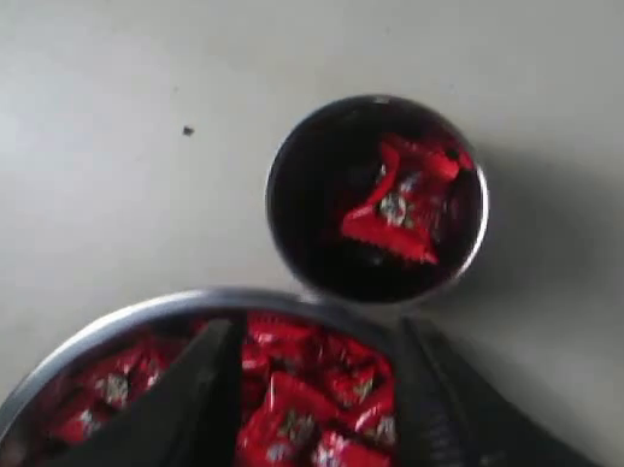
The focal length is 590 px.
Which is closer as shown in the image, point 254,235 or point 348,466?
point 348,466

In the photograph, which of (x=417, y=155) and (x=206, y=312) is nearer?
(x=417, y=155)

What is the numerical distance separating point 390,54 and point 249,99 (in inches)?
2.51

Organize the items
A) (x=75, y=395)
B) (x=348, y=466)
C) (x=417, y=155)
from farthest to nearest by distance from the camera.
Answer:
(x=75, y=395) > (x=348, y=466) > (x=417, y=155)

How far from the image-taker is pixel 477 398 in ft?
0.28

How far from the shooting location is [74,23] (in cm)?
27.5

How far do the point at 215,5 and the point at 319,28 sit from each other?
0.05 metres

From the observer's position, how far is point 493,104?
0.781 feet

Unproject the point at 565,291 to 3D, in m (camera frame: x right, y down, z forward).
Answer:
(0.099, 0.023, 0.233)

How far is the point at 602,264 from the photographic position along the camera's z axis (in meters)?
0.23

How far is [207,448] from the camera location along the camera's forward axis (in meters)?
0.09

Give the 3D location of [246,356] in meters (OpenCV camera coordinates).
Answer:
(-0.026, 0.049, 0.239)

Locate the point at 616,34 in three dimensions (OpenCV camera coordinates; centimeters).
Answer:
(11.9, -7.8, 22.9)

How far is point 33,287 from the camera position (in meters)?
0.28

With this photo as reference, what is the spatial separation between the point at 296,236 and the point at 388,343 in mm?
54

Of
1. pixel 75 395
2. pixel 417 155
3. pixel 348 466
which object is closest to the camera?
pixel 417 155

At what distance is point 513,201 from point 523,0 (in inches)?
3.22

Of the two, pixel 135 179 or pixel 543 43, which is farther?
pixel 135 179

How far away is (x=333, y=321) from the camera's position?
8.40 inches

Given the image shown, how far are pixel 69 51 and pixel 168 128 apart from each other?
6.2cm

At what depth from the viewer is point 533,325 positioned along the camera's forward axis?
0.772 feet

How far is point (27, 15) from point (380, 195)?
200 mm

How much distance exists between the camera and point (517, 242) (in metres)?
0.24
